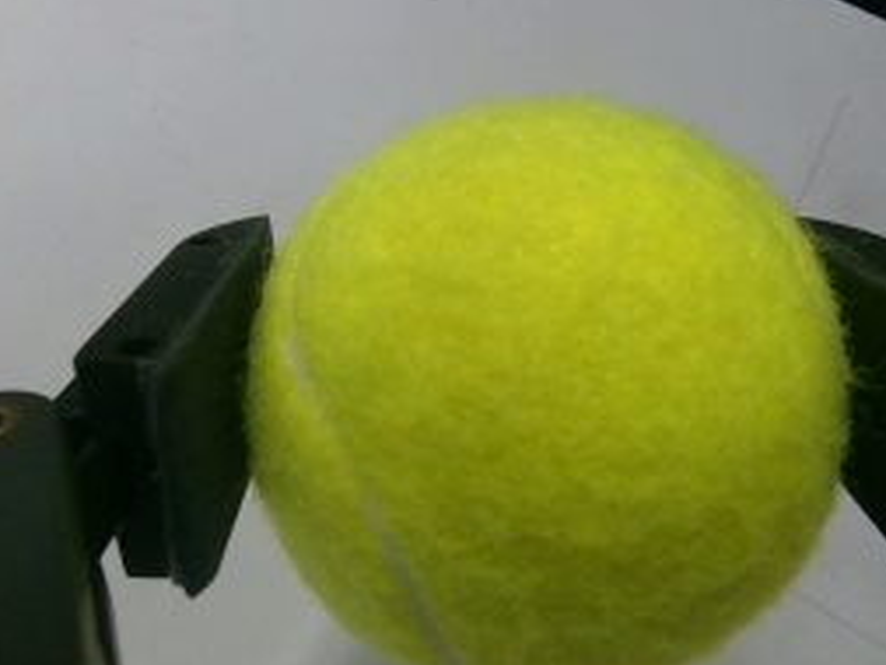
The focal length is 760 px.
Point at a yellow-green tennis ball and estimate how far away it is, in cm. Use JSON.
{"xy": [548, 379], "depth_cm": 7.3}
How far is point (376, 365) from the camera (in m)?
0.08
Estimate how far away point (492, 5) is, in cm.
28.4
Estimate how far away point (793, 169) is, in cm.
26.5
